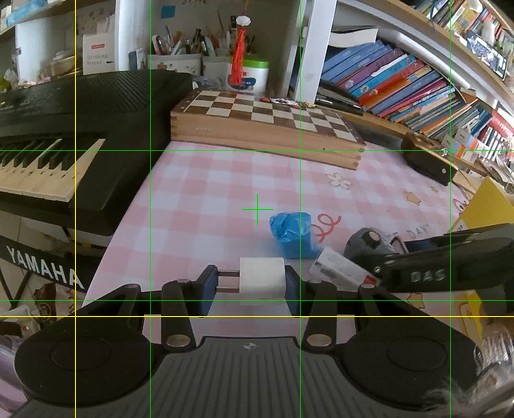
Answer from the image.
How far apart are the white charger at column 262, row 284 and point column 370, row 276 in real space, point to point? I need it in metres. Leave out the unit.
0.087
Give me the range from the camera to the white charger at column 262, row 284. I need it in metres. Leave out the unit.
0.130
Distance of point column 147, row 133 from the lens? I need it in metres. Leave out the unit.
0.281
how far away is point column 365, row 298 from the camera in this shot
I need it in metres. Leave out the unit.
0.081
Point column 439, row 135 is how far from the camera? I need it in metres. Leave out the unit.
0.492
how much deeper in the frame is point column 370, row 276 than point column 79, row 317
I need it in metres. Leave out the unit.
0.098
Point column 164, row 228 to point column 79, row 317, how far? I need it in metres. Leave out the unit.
0.156
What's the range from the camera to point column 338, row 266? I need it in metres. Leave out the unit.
0.169
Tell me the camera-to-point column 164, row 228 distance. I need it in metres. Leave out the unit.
0.212
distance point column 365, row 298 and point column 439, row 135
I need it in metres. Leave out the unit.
0.692
